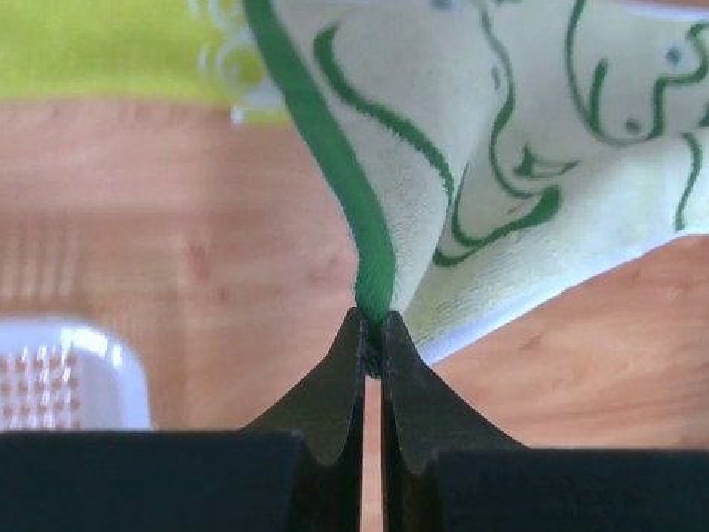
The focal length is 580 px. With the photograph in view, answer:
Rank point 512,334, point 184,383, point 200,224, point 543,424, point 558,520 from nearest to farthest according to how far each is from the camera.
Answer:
point 558,520 < point 200,224 < point 184,383 < point 512,334 < point 543,424

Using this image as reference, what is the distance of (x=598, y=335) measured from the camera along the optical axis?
0.52 m

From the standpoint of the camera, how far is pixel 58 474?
33mm

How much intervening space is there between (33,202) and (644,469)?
0.38m

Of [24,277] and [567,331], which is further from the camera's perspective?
[567,331]

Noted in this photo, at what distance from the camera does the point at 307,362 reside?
1.441 feet

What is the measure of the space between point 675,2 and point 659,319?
27.7cm

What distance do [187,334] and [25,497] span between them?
38.6 cm

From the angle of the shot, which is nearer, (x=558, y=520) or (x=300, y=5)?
(x=558, y=520)

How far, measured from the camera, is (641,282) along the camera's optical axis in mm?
509

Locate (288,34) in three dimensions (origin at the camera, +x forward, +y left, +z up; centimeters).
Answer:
(31.8, 3.7, 12.9)

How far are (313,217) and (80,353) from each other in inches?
6.66

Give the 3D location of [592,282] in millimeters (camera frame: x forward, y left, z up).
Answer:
(494, -207, -14)

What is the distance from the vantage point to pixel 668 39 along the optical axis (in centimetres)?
42.5

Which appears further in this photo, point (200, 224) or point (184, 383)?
point (184, 383)

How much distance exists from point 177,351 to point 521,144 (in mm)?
283

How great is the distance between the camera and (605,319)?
0.51 m

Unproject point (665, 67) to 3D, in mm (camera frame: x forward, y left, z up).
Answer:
(428, -240, 153)

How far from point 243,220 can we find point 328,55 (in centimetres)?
13.2

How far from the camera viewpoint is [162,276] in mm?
386

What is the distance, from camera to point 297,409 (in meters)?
0.09

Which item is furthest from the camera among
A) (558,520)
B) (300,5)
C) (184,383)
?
(184,383)

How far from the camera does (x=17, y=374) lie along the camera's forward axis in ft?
1.24
